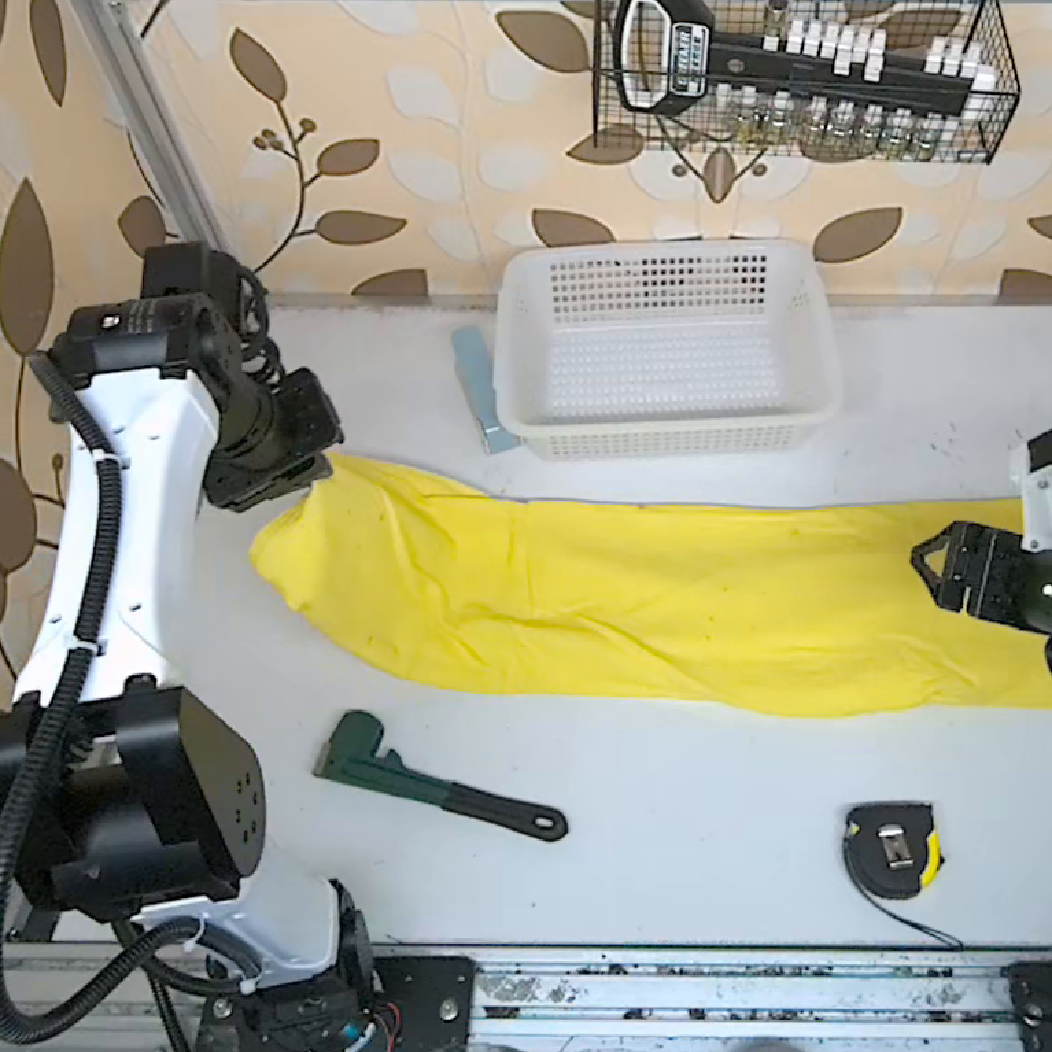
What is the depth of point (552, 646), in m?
0.93
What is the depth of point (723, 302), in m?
1.19
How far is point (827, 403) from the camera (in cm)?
100.5
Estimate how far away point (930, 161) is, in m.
0.91
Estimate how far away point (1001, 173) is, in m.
1.13
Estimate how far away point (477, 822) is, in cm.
84.5
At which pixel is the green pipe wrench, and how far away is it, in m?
(357, 752), 0.867 m
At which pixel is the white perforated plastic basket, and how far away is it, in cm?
(600, 349), 119.0 cm
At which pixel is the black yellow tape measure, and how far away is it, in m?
(894, 852), 0.804 m
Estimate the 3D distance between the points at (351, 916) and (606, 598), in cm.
35.8
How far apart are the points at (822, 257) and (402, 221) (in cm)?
50.0
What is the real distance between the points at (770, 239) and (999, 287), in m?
0.31
